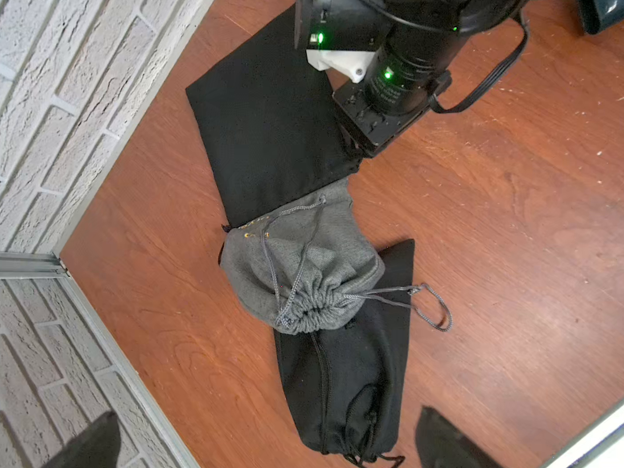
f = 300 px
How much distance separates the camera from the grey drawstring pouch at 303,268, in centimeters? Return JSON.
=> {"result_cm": 33.3}
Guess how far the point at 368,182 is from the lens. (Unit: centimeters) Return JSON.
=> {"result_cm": 40.4}
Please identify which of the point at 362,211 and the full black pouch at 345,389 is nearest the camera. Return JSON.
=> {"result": "full black pouch at 345,389"}
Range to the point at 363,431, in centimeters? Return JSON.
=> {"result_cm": 32.7}
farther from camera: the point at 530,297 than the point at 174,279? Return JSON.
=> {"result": false}
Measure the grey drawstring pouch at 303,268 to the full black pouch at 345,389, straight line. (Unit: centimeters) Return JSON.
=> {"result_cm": 12.7}
